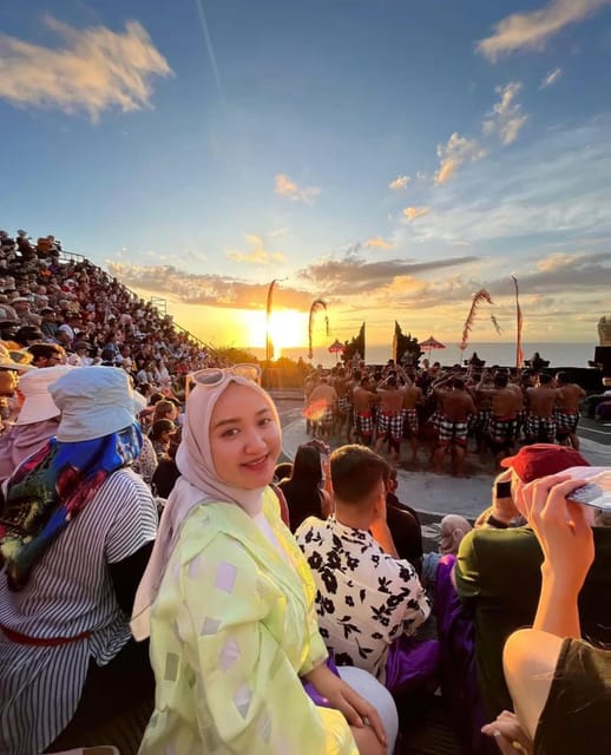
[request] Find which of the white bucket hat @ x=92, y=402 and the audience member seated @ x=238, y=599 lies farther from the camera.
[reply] white bucket hat
